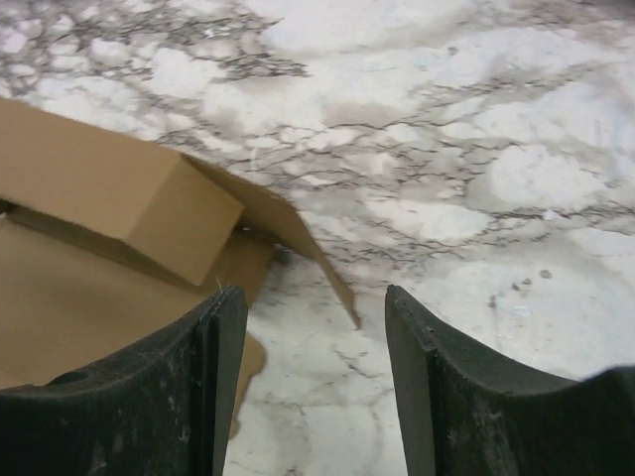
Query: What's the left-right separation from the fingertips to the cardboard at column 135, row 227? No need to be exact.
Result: 8 centimetres left, approximately.
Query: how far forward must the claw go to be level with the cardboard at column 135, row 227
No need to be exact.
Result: Estimated 4 centimetres.
